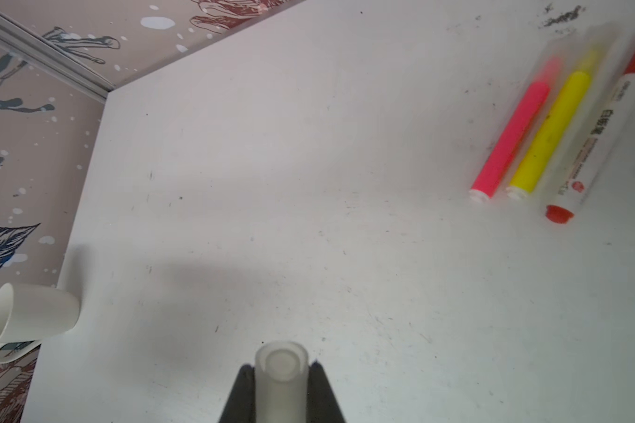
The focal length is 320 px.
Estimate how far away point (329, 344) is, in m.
0.30
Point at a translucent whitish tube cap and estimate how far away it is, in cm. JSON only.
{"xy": [280, 360], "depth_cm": 9.1}
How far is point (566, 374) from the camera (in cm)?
20.7
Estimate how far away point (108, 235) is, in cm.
55.9
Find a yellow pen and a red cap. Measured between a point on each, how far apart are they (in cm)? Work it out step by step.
Yellow pen: at (527, 175), depth ≈ 23.6 cm
Red cap: at (555, 214), depth ≈ 22.2 cm
Gap in the image plane ≈ 2.8 cm
Depth gap = 23.6 - 22.2 = 1.4 cm
Total distance = √(gap in the image plane² + depth gap²) = √(2.8² + 1.4²) = 3.1 cm
